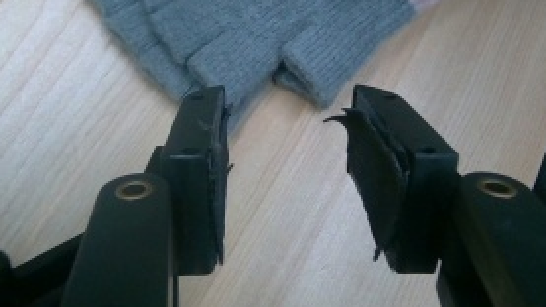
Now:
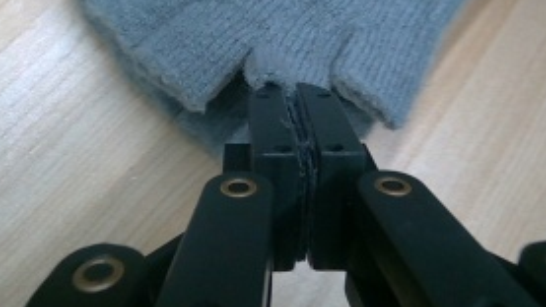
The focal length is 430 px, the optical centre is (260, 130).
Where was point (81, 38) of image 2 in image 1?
[116, 59]
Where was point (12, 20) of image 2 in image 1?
[63, 52]
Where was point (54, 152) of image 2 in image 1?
[111, 146]
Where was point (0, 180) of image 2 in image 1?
[76, 170]
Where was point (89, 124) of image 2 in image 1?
[133, 122]
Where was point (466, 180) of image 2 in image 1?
hidden
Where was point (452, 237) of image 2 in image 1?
on the gripper
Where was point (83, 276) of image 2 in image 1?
on the gripper
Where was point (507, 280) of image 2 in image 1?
on the gripper
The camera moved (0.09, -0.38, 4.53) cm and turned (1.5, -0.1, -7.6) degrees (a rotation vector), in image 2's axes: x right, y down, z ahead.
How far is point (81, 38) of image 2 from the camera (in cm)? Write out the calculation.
Match in image 1: (116, 59)
Lens distortion: small
With the camera's turn undone = (116, 59) rotated by (-1.5, 0.1, 7.6) degrees = (127, 52)
Parallax in x = 127 - 81 = 46 px
Pixels from centre = 127 - 260 = -133 px
Depth = (focal length * move right - pixels from centre * move ahead) / parallax = (430 * 0.09 - (-133) * 4.53) / 46 = (38.7 - (-602.49)) / 46 = 641.19 / 46 = 13.9 cm
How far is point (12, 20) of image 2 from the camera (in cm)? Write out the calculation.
Match in image 1: (63, 52)
Lens distortion: small
With the camera's turn undone = (63, 52) rotated by (-1.5, 0.1, 7.6) degrees = (76, 38)
Parallax in x = 76 - 12 = 64 px
Pixels from centre = 76 - 260 = -184 px
Depth = (focal length * move right - pixels from centre * move ahead) / parallax = (430 * 0.09 - (-184) * 4.53) / 64 = (38.7 - (-833.52)) / 64 = 872.22 / 64 = 13.6 cm
